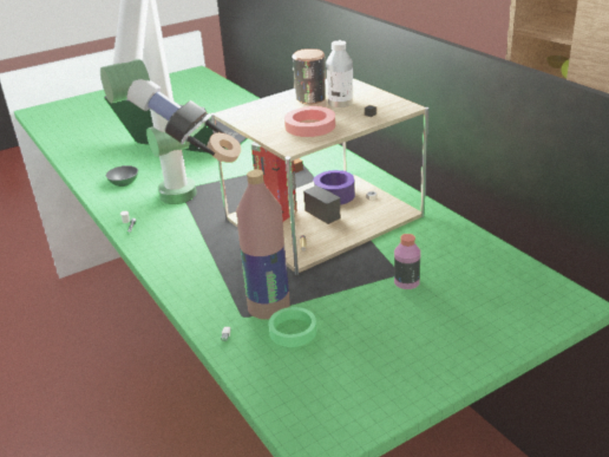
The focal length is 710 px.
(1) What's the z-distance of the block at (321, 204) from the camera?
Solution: Maybe 170 cm.
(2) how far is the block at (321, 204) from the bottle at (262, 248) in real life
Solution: Approximately 39 cm.
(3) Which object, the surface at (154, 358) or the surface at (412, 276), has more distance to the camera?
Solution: That's the surface at (154, 358).
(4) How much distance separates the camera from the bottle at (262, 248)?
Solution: I'd say 134 cm.
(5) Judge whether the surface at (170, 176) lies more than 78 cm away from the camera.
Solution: yes
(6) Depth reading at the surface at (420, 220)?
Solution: It's roughly 173 cm from the lens.
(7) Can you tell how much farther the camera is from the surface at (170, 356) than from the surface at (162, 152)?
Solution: Depth difference is 66 cm.
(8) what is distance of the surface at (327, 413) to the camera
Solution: I'd estimate 121 cm.
